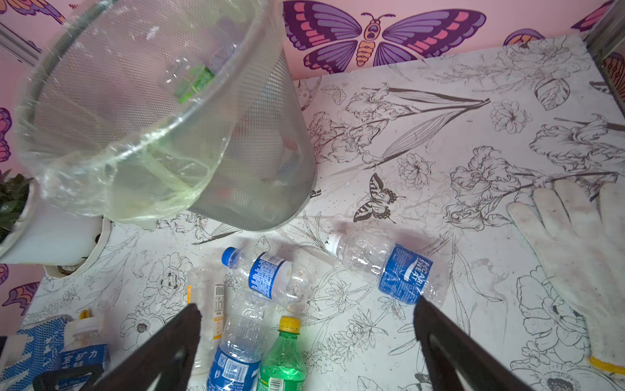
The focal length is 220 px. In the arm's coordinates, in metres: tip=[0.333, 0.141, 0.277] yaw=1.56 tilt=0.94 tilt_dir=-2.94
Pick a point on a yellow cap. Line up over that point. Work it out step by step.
Yellow cap: at (289, 323)
Spot straight below the gripper: (357, 309)
Error right in the picture ≈ -0.092 m
Error up in the picture ≈ -0.016 m
Picture right, in the arm's axes = (cos(yaw), sin(yaw)) = (cos(1.56), sin(1.56)) = (0.011, 1.000)
Picture up, in the arm's axes = (-sin(yaw), cos(yaw)) = (-1.000, 0.011)
Move = error right * picture right + error up * picture up = -0.092 * (0.011, 1.000) + (-0.016) * (-1.000, 0.011) = (0.015, -0.092) m
Goal = tip + move = (0.333, 0.141) + (0.015, -0.092) = (0.348, 0.049) m
Length of the move = sqrt(0.015^2 + (-0.092)^2) = 0.093 m
Lined up to begin with (within 0.02 m)? 0.093 >= 0.02, so no
